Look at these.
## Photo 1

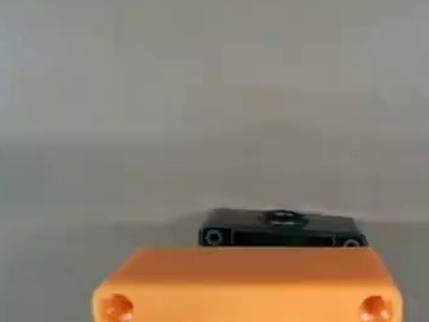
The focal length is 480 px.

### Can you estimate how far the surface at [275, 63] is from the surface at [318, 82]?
2.1 cm

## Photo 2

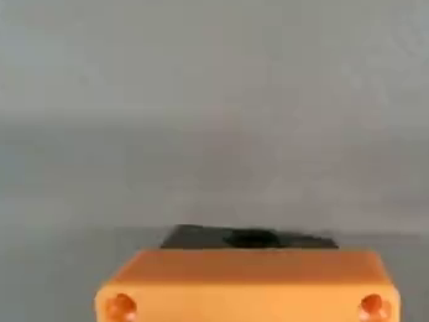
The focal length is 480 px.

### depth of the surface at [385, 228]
18.9 cm

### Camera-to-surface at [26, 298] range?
21.3 cm

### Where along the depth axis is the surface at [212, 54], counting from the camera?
19.1 cm

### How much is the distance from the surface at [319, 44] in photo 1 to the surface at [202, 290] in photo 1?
14.1 cm

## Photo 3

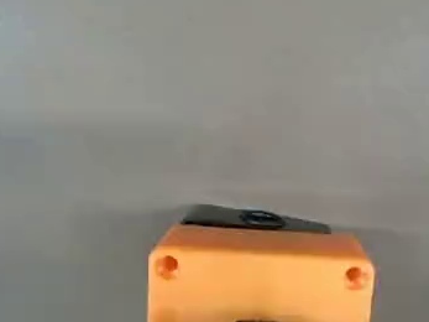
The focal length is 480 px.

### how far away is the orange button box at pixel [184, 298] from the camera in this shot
16.2 cm

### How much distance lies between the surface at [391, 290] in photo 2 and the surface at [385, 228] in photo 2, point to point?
7.9 cm

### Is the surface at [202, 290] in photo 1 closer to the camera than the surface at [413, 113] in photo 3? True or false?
true

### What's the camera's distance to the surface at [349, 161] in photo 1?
21.9 cm

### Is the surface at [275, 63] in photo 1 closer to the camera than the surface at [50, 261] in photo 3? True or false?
true

